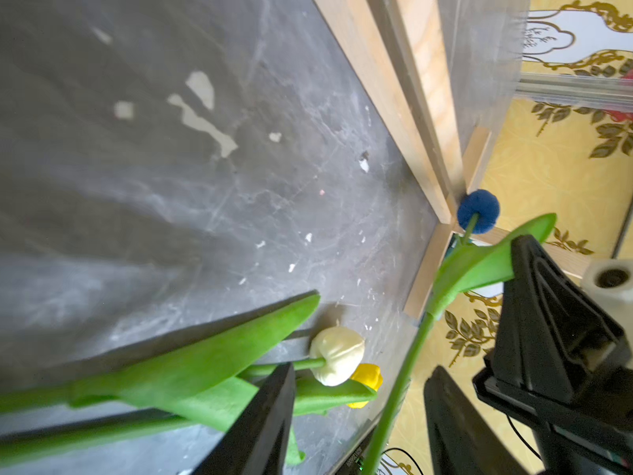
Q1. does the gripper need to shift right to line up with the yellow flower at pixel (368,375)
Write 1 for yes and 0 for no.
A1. 1

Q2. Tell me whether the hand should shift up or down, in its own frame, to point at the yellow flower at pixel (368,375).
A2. down

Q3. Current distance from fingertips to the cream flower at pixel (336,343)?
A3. 8.1 cm

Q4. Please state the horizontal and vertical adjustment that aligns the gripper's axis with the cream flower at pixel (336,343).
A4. left 1.2 cm / down 5.2 cm

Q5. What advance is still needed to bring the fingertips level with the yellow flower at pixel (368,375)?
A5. 9.5 cm

